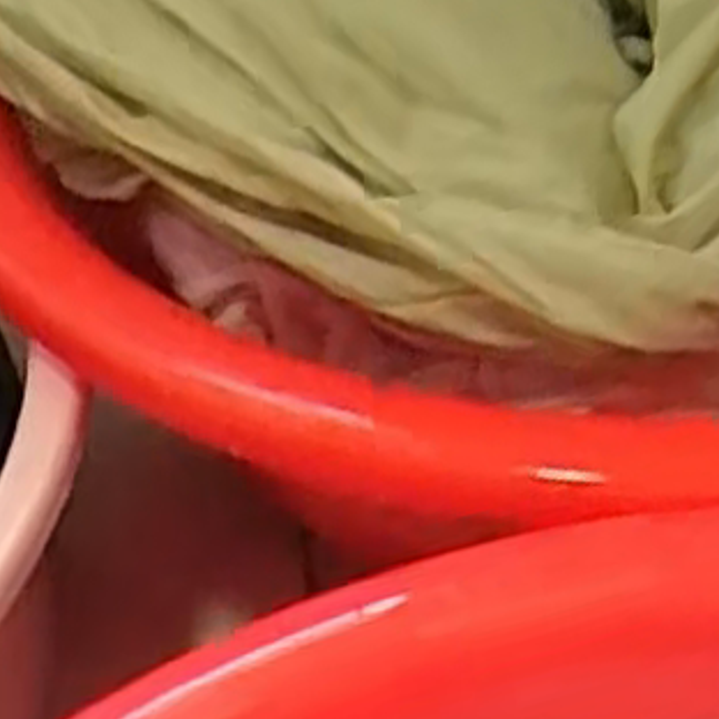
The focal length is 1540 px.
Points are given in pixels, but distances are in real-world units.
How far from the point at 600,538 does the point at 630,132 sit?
11.2cm

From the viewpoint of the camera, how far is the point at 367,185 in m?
0.411

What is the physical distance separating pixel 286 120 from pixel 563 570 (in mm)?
148

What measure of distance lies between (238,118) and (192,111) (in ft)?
0.052

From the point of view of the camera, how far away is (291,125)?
0.418 m

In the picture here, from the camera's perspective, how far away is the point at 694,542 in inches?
13.63

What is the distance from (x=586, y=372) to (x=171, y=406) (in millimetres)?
111

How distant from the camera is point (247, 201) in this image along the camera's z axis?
1.376 feet

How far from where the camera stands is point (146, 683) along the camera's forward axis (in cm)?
34.2

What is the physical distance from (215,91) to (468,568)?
0.516ft

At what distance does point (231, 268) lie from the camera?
45.7 centimetres

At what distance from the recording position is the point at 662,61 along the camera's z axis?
1.329ft

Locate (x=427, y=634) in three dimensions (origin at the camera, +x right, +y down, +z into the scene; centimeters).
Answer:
(1.5, 6.1, 34.7)

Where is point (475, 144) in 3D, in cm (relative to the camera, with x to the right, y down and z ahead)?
(3.0, -5.6, 39.8)

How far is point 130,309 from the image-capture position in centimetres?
43.3

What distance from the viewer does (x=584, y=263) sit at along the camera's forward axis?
14.93 inches

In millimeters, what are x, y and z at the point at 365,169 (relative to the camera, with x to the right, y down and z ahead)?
(2, -51, 415)

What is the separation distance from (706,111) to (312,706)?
17.9 cm
